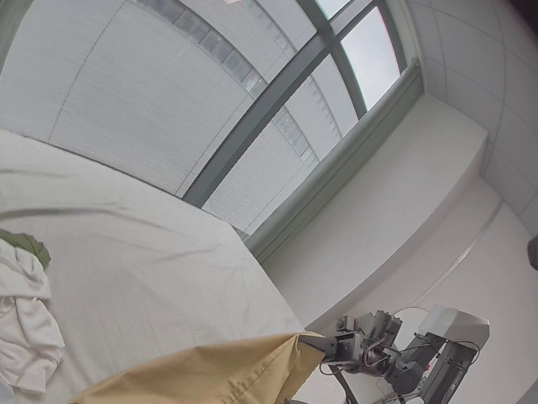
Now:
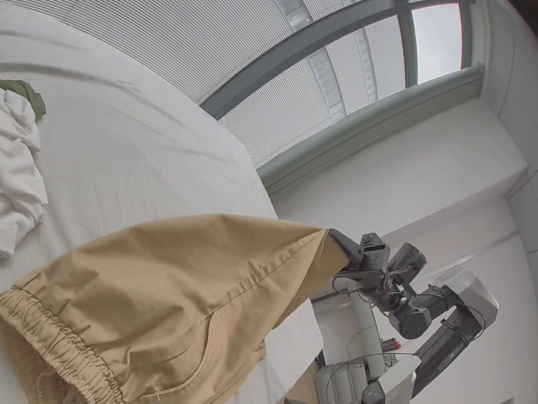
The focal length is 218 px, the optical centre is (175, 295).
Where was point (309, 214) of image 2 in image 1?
[305, 268]
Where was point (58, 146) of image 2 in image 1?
[65, 289]
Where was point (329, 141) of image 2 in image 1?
[305, 197]
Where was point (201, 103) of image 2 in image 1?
[184, 195]
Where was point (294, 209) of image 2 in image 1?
[290, 267]
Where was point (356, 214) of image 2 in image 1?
[348, 255]
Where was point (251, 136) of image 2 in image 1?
[234, 213]
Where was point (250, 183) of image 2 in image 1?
[239, 262]
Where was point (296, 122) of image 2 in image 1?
[270, 189]
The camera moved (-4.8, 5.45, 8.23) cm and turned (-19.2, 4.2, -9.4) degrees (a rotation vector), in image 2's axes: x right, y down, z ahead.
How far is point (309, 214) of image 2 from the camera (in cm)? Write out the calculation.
Same point in image 1: (305, 268)
Lens distortion: too large to triangulate
Estimated depth ≈ 174.2 cm
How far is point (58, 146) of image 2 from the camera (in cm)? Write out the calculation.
Same point in image 1: (65, 289)
Lens distortion: too large to triangulate
Estimated depth ≈ 27.8 cm
